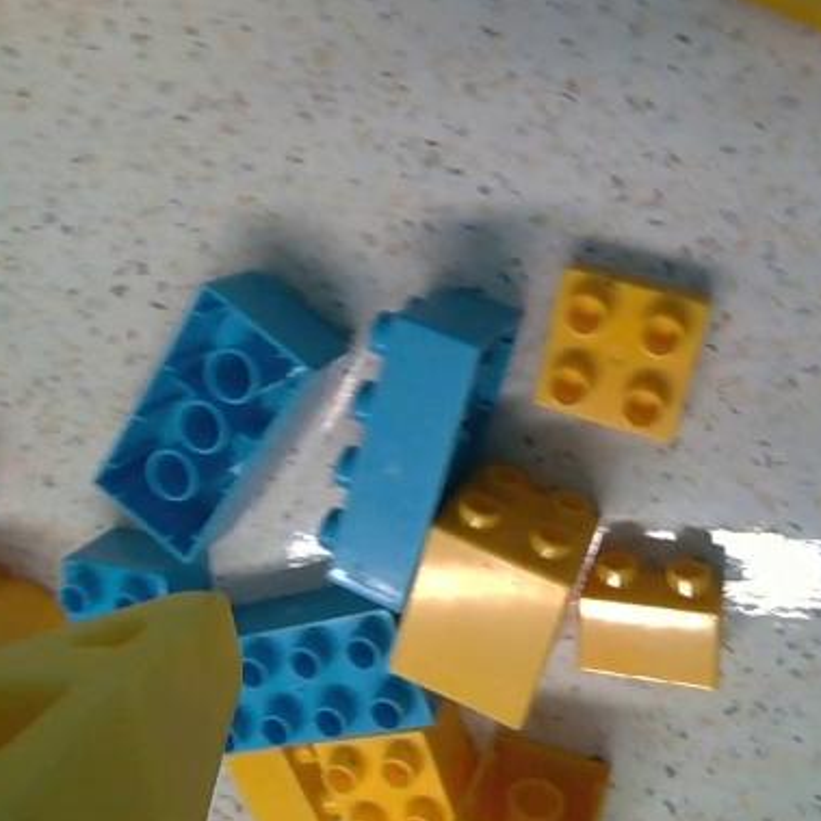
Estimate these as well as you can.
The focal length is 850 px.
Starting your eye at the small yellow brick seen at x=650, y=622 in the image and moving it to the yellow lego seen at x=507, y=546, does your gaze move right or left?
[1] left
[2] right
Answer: [1]
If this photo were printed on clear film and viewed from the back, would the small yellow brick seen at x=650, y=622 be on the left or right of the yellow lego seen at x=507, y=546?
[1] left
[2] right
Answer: [1]
